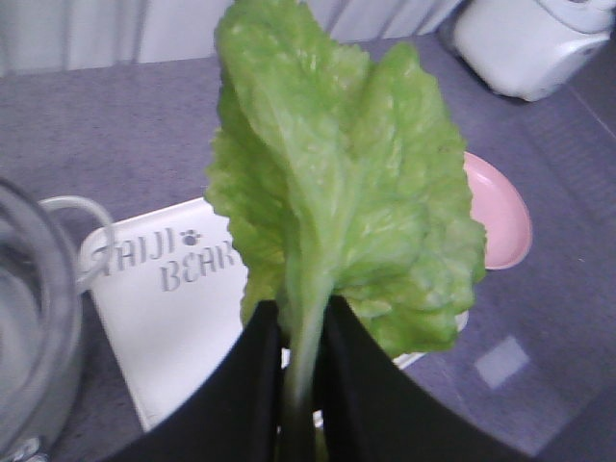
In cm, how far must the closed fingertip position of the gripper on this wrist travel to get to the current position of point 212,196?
4.6

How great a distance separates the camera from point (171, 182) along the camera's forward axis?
1.796 ft

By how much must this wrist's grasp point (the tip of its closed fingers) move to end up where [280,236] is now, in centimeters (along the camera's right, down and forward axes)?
(-0.5, -2.3, 0.9)

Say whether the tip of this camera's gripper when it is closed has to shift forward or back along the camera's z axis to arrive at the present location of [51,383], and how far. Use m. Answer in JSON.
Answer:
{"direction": "forward", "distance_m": 0.165}

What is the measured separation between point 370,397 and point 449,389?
1.675 feet

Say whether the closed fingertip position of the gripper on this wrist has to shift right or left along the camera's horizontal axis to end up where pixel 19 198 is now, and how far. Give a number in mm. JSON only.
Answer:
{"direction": "left", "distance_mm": 194}

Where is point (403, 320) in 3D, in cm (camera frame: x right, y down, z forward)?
(2.8, 2.9, 12.7)

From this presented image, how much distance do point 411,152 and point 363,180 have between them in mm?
16

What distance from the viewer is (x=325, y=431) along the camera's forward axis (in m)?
0.11

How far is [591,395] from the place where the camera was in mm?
596

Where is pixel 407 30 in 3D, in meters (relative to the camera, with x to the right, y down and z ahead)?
(0.204, -0.335, 0.888)

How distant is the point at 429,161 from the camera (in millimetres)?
119

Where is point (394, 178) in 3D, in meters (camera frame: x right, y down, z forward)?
(0.023, -0.008, 0.114)

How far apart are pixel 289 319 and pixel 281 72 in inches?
2.41

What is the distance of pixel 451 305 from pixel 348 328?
3.5 centimetres

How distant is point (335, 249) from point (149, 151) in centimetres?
49.8

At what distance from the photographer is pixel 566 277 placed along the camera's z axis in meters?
0.70

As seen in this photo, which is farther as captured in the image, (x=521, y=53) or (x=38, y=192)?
(x=521, y=53)

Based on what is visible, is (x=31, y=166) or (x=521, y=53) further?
(x=521, y=53)

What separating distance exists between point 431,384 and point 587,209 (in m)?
0.48

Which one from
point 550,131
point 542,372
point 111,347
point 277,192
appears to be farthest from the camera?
point 550,131

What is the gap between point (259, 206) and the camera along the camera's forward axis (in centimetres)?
12.9

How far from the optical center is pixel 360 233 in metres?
0.11

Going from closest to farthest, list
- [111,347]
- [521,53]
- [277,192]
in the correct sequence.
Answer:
1. [277,192]
2. [111,347]
3. [521,53]

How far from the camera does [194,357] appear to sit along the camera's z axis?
1.468 ft

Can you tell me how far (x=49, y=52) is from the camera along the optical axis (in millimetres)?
559
